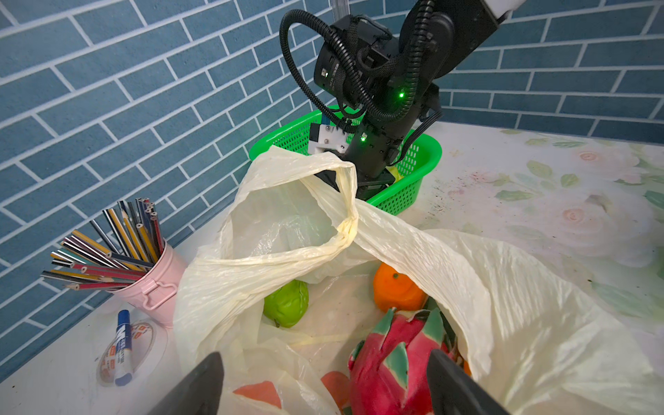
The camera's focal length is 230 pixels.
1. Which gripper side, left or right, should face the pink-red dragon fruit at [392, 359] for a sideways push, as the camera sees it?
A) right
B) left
A
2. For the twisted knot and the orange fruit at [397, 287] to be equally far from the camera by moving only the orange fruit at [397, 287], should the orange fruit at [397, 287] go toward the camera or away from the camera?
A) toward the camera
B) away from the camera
A
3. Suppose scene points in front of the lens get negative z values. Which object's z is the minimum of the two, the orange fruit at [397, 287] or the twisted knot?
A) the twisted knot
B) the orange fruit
B
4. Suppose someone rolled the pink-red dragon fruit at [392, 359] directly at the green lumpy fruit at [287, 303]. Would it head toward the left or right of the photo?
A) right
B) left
B
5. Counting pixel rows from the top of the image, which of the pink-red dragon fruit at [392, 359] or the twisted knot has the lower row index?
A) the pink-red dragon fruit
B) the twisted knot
B
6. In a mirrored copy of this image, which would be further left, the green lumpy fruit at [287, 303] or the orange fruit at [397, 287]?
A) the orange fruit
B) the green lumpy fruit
A
